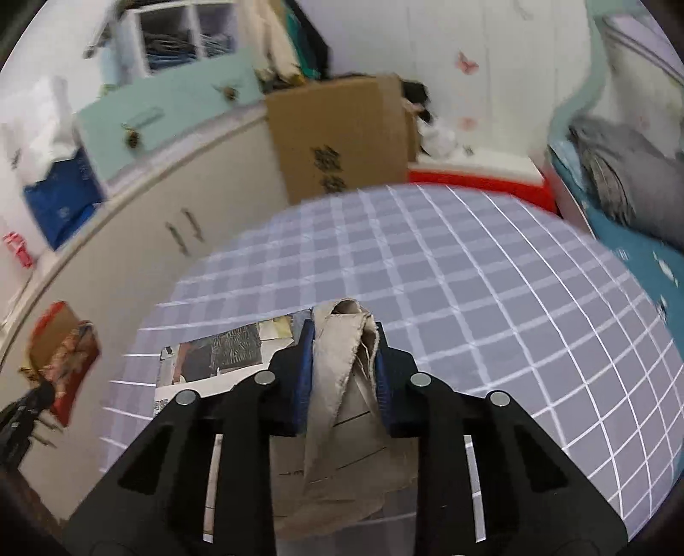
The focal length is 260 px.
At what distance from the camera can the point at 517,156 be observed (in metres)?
1.139

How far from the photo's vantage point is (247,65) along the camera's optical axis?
0.790m

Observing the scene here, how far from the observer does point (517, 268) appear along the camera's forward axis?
0.677 feet

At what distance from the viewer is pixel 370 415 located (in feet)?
0.292

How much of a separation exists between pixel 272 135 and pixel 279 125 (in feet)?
0.195

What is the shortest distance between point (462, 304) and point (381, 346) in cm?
12.3

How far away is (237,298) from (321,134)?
0.781 metres

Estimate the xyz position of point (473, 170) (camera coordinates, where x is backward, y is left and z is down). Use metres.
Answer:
(-1.085, -0.615, -0.446)

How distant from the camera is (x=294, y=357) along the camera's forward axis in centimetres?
9.1

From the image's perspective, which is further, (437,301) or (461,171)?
(461,171)

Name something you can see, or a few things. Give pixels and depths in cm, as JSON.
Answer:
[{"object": "checked tablecloth", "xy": [469, 300], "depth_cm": 19.4}]

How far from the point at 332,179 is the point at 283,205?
0.862 ft

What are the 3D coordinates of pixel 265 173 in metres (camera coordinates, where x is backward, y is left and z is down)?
(-0.957, 0.304, -0.355)

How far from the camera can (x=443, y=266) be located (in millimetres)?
227

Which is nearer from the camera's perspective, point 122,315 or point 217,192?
point 122,315

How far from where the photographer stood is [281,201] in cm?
108.8

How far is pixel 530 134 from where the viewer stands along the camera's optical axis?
1049mm

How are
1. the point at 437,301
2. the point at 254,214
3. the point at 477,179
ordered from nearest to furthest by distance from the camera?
the point at 437,301
the point at 254,214
the point at 477,179
